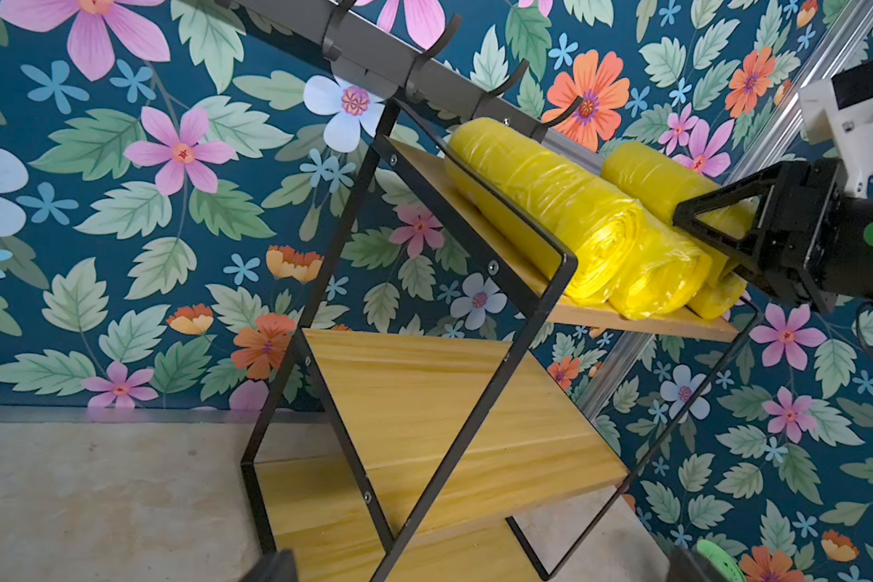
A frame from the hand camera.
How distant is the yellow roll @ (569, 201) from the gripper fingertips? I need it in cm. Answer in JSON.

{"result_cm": 19.1}

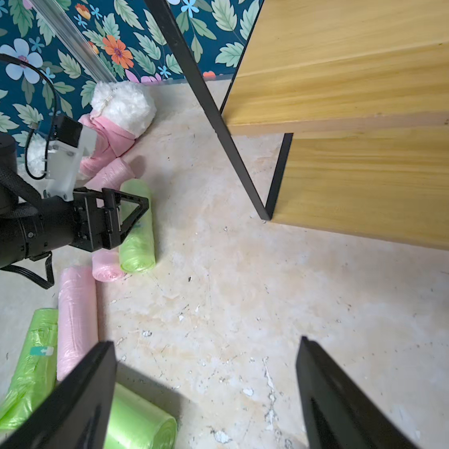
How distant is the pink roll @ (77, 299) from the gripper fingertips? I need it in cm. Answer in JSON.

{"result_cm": 33.5}

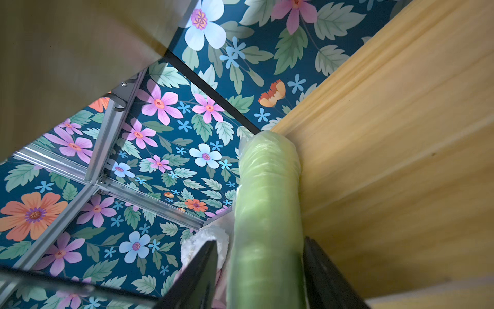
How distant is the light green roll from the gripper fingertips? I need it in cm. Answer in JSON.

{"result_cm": 1.2}

